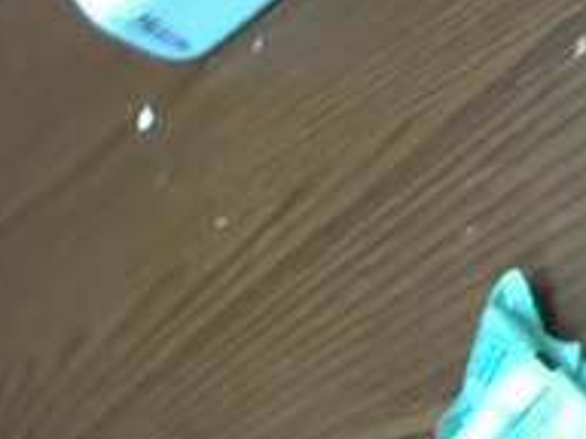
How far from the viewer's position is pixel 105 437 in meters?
0.577

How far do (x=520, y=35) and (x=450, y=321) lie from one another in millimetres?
122

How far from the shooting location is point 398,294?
17.14 inches

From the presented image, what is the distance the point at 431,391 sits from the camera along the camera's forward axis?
415mm

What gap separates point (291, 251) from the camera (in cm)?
48.6

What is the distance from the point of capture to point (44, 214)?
0.641m

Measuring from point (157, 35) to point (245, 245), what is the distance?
111mm

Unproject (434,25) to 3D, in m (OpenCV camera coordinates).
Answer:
(0.063, -0.084, 0.437)

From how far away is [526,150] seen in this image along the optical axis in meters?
0.395

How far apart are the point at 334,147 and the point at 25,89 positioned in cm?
26.3

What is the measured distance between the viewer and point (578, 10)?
0.384 meters

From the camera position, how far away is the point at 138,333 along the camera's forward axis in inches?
22.20

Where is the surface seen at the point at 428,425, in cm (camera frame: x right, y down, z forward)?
(5.7, 8.7, 41.5)

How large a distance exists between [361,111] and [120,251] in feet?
0.606

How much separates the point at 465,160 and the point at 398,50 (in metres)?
0.065

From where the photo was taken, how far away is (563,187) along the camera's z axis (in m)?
0.379

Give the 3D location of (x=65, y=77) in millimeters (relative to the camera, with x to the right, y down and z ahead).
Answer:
(-124, -80, 638)
